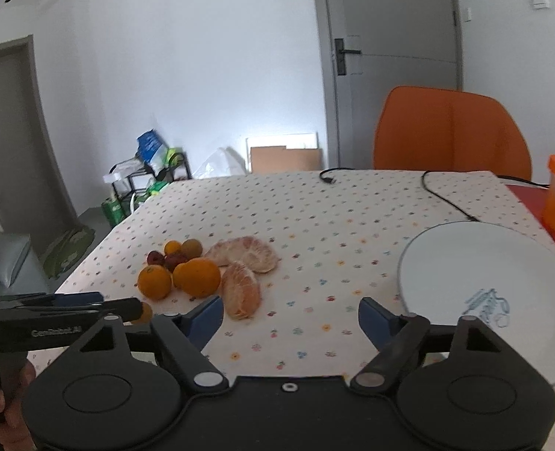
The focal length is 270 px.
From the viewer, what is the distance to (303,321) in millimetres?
231

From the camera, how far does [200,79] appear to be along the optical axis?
5.210 feet

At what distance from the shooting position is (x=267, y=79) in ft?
5.01

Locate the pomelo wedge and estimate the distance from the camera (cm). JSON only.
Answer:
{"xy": [242, 289], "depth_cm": 25.0}

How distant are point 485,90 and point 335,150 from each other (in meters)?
1.00

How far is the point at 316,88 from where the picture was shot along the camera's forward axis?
150.9 centimetres

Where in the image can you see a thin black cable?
(445,200)

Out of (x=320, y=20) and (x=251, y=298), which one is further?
(x=320, y=20)

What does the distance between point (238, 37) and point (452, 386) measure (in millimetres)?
1842

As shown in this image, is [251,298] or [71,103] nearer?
[251,298]

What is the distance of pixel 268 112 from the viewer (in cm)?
163.9

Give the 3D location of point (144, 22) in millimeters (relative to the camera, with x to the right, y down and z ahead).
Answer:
(-964, -1451, 1390)

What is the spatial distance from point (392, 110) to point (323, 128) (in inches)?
42.00

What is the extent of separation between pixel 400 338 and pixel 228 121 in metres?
1.83

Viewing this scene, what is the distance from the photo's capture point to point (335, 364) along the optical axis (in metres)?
0.19

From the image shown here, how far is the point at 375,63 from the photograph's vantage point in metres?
1.33

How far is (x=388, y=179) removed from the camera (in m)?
0.46

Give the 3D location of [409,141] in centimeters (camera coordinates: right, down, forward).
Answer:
(32.8, -21.4, 61.2)

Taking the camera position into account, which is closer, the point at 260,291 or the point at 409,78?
the point at 260,291

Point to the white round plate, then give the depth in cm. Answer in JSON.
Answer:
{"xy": [484, 271], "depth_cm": 22.5}
